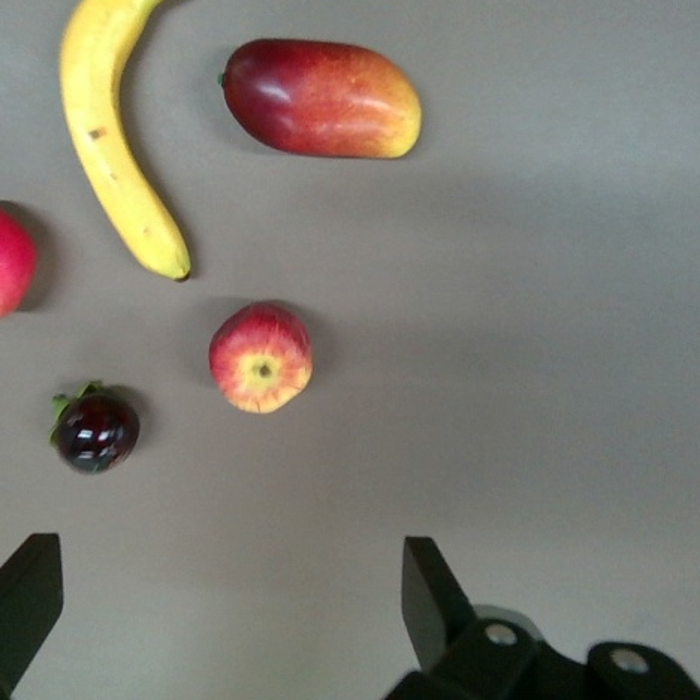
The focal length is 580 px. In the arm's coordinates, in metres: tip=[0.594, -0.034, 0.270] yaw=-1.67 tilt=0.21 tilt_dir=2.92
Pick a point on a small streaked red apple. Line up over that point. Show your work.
Small streaked red apple: pixel (261, 355)
Where the gripper would land: (259, 345)
Gap right in the image: about 0.001 m
Gap up in the image: about -0.006 m
Image right, in the arm's axes = (cos(yaw), sin(yaw)) = (cos(-1.67), sin(-1.67)) = (-0.099, -0.995)
Image up, in the arm's axes = (-sin(yaw), cos(yaw)) = (0.995, -0.099)
Move = gap right * image right + gap up * image up = 0.001 * (-0.099, -0.995) + (-0.006) * (0.995, -0.099) = (-0.006, 0.000) m
New position = tip + move = (0.594, -0.034) + (-0.006, 0.000) = (0.588, -0.034) m
Length of the move = sqrt((-0.006)^2 + 0.000^2) = 0.006 m
Already lined up (within 0.02 m)? 0.006 < 0.02, so yes
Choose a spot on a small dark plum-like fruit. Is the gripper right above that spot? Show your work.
Small dark plum-like fruit: pixel (94, 434)
Where the gripper would land: (259, 345)
Gap right in the image: about -0.120 m
Gap up in the image: about -0.069 m
Image right, in the arm's axes = (cos(yaw), sin(yaw)) = (cos(-1.67), sin(-1.67)) = (-0.099, -0.995)
Image up, in the arm's axes = (-sin(yaw), cos(yaw)) = (0.995, -0.099)
Move = gap right * image right + gap up * image up = -0.120 * (-0.099, -0.995) + (-0.069) * (0.995, -0.099) = (-0.057, 0.126) m
New position = tip + move = (0.594, -0.034) + (-0.057, 0.126) = (0.537, 0.092) m
Length of the move = sqrt((-0.057)^2 + 0.126^2) = 0.138 m
Lined up (within 0.02 m)? 0.138 >= 0.02, so no
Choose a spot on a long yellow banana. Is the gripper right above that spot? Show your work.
Long yellow banana: pixel (108, 20)
Where the gripper would land: (259, 345)
Gap right in the image: about -0.086 m
Gap up in the image: about 0.195 m
Image right, in the arm's axes = (cos(yaw), sin(yaw)) = (cos(-1.67), sin(-1.67)) = (-0.099, -0.995)
Image up, in the arm's axes = (-sin(yaw), cos(yaw)) = (0.995, -0.099)
Move = gap right * image right + gap up * image up = -0.086 * (-0.099, -0.995) + 0.195 * (0.995, -0.099) = (0.203, 0.066) m
New position = tip + move = (0.594, -0.034) + (0.203, 0.066) = (0.797, 0.032) m
Length of the move = sqrt(0.203^2 + 0.066^2) = 0.213 m
Lined up (within 0.02 m)? 0.213 >= 0.02, so no
